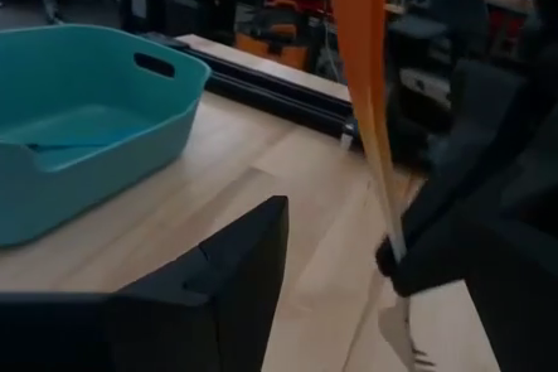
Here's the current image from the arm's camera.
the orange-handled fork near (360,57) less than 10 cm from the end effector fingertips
Yes
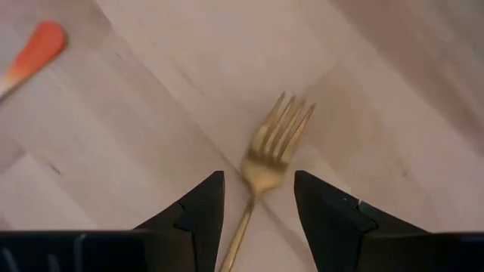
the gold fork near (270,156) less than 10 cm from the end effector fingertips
Yes
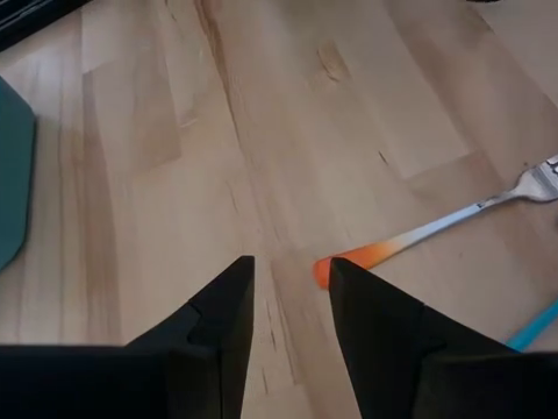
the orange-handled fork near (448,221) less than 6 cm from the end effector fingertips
No
